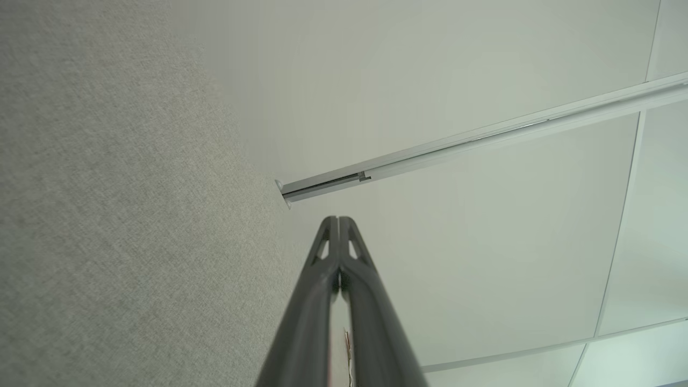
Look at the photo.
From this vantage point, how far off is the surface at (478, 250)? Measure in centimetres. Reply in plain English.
Estimated at 91.8 cm.

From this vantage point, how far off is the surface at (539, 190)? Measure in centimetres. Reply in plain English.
Estimated at 80.1 cm.

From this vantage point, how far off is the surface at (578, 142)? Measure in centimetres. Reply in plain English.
Estimated at 72.7 cm.

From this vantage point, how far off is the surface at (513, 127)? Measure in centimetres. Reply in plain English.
Estimated at 71.2 cm.

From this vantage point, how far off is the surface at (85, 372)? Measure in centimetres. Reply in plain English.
Estimated at 12.2 cm.

